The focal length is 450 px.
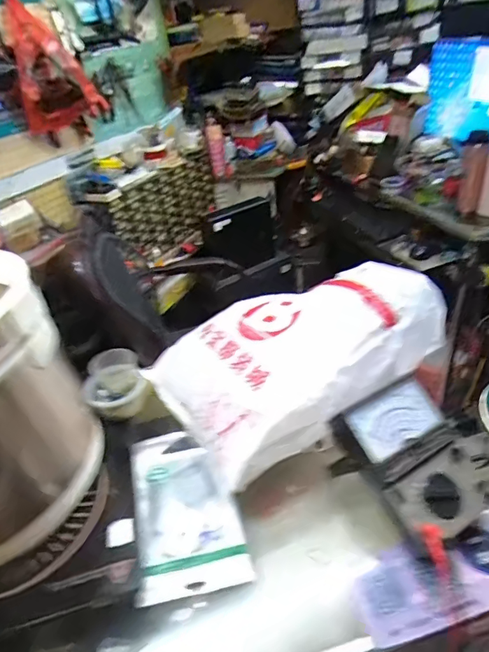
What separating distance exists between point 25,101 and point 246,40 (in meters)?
1.042

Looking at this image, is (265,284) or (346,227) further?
(265,284)

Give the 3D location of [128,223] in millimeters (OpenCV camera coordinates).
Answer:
(-431, -381, 1662)

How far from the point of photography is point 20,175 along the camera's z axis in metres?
1.383

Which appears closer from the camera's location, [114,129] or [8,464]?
[8,464]

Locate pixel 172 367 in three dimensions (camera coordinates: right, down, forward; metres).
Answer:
(-0.110, 0.062, 0.676)

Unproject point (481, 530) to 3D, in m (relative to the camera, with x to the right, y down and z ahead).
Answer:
(0.261, 0.225, 0.490)

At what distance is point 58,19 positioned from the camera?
1.421 m

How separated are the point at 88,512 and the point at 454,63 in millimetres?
1749

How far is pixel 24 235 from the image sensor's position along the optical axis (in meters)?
1.198

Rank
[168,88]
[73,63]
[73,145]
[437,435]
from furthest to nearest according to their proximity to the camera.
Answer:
1. [168,88]
2. [73,145]
3. [73,63]
4. [437,435]

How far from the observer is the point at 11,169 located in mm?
1364

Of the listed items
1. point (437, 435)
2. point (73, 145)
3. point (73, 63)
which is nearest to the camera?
point (437, 435)

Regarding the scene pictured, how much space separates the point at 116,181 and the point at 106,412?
1190mm

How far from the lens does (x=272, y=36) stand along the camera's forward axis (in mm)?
2044

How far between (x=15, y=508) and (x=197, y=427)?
0.740 feet

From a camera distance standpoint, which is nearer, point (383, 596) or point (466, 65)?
point (383, 596)

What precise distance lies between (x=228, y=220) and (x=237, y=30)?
2.651ft

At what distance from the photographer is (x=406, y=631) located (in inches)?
16.69

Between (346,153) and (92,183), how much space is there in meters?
0.996

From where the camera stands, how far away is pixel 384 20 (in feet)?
6.098

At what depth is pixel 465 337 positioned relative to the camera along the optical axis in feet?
4.579

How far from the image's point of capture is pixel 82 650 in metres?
0.535
